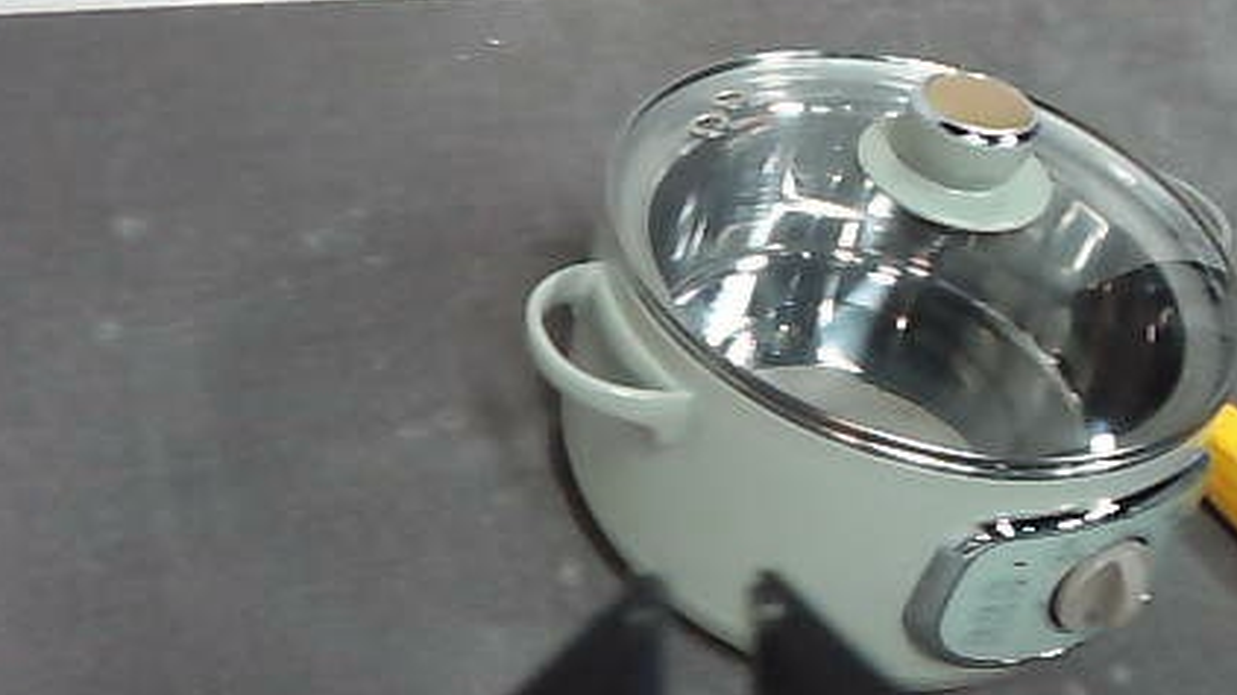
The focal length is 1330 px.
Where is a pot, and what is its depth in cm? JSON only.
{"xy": [898, 359], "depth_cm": 60.1}
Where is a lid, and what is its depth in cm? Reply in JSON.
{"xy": [1015, 265], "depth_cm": 56.4}
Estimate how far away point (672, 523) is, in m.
0.464
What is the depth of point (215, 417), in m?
0.545
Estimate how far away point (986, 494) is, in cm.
40.8
